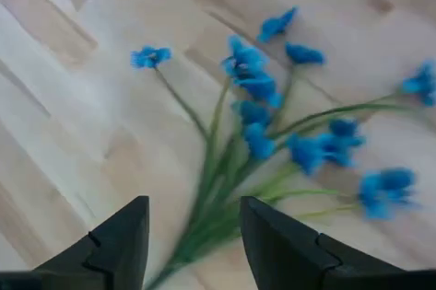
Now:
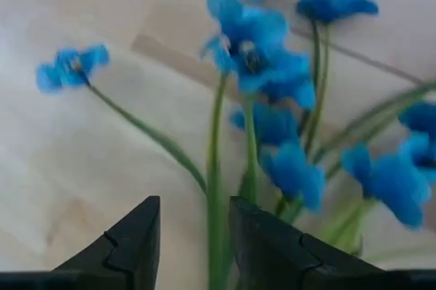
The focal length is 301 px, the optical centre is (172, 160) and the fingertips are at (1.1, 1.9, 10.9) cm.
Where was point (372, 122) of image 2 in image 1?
[308, 123]
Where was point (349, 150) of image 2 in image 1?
[293, 136]
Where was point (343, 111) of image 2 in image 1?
[295, 114]
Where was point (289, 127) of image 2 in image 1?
[263, 117]
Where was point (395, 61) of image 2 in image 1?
[332, 91]
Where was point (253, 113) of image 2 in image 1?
[243, 105]
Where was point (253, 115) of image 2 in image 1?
[242, 106]
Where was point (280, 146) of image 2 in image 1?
[252, 124]
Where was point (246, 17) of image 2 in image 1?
[243, 51]
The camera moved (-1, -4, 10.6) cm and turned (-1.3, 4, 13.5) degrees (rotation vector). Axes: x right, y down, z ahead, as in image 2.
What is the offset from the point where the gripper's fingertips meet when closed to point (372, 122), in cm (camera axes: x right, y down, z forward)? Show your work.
Match in image 1: (308, 123)
Lens distortion: small
With the camera's turn undone = (308, 123) rotated by (1.3, -4, -13.5) degrees = (271, 90)
Shift in x = 271 - 372 = -101 px
Pixels from centre = 271 - 172 = 99 px
Depth = (focal length * move right - pixels from centre * move ahead) / shift = (301 * (-1) - 99 * 10.6) / (-101) = (-301 - 1049.4) / (-101) = -1350.4 / (-101) = 13.4 cm
Right of the camera = (x - centre x) * depth / focal length = (372 - 172) * 13.4 / 301 = 8.9 cm
Down from the camera = (y - centre y) * depth / focal length = (122 - 160) * 13.4 / 301 = -1.7 cm
From the fingertips = (right, down, depth) - fingertips = (8.9, -1.7, 13.4) - (1.1, 1.9, 10.9) = (7.8, -3.6, 2.5) cm
Would closing now pinch that exact spot? no
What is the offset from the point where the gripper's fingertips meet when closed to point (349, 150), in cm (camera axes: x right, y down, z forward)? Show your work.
Match in image 1: (293, 136)
Lens distortion: small
With the camera's turn undone = (293, 136) rotated by (1.3, -4, -13.5) degrees = (260, 105)
Shift in x = 260 - 349 = -89 px
Pixels from centre = 260 - 172 = 88 px
Depth = (focal length * move right - pixels from centre * move ahead) / shift = (301 * (-1) - 88 * 10.6) / (-89) = (-301 - 932.8) / (-89) = -1233.8 / (-89) = 13.9 cm
Right of the camera = (x - centre x) * depth / focal length = (349 - 172) * 13.9 / 301 = 8.2 cm
Down from the camera = (y - centre y) * depth / focal length = (150 - 160) * 13.9 / 301 = -0.5 cm
From the fingertips = (right, down, depth) - fingertips = (8.2, -0.5, 13.9) - (1.1, 1.9, 10.9) = (7.1, -2.4, 3.0) cm
Would closing now pinch that exact spot? no
